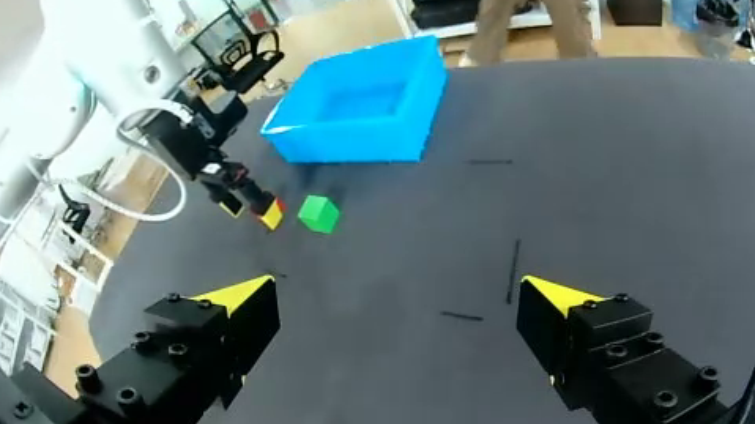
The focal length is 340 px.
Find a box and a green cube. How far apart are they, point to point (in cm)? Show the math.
Box: at (360, 104), depth: about 51.0 cm
Green cube: at (319, 213), depth: about 35.3 cm
Gap in the image plane: about 14.9 cm
Depth gap = 51.0 - 35.3 = 15.7 cm
Distance = sqrt(gap in the image plane^2 + depth gap^2) = sqrt(14.9^2 + 15.7^2) = 21.6 cm
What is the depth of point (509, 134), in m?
0.361
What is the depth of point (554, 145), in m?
0.327
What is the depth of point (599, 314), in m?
0.068
